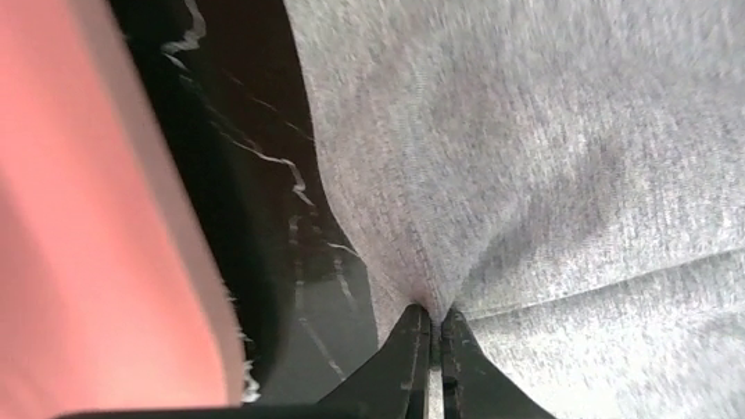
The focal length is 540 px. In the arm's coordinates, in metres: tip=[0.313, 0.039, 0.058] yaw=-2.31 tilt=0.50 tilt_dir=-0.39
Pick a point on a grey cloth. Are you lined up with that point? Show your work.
Grey cloth: pixel (602, 128)
Where the gripper would land: (455, 280)
Offset right in the picture ≈ 0.042 m
Offset up in the picture ≈ 0.048 m
Picture right, in the arm's axes = (cos(yaw), sin(yaw)) = (cos(-2.31), sin(-2.31)) = (-0.674, -0.739)
Picture up, in the arm's axes = (-sin(yaw), cos(yaw)) = (0.739, -0.674)
Move = offset right · picture right + offset up · picture up = 0.042 · (-0.674, -0.739) + 0.048 · (0.739, -0.674) = (0.007, -0.063) m
New position = tip + move = (0.313, 0.039) + (0.007, -0.063) = (0.320, -0.024) m
Distance to move = √(0.007² + (-0.063)²) = 0.063 m
Lined up (within 0.02 m)? 0.063 ≥ 0.02, so no
